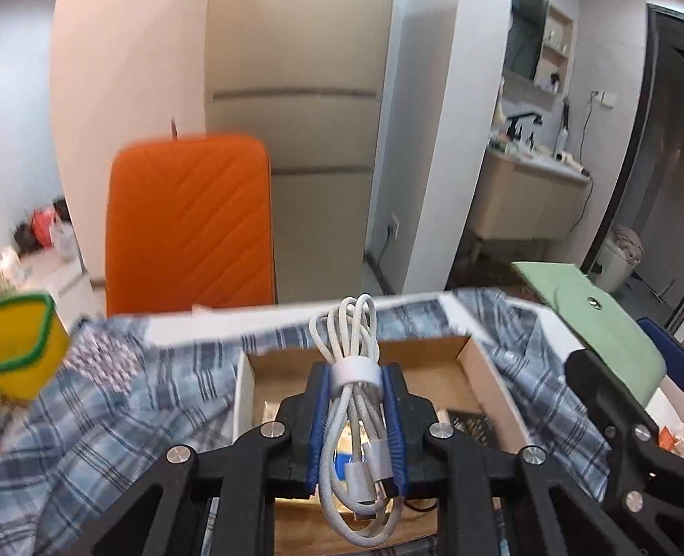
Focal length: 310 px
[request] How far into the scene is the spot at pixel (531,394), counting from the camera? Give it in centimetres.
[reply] Looks like 25.9 cm.
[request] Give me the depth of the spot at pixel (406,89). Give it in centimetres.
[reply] Looks like 113.6 cm.
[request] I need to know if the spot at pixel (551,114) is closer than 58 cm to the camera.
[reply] nope
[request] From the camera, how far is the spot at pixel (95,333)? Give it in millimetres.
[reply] 270 mm from the camera.
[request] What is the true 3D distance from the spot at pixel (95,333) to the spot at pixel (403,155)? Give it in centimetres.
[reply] Approximately 127.2 cm.
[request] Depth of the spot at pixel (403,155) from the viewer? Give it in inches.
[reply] 49.3 in, roughly.
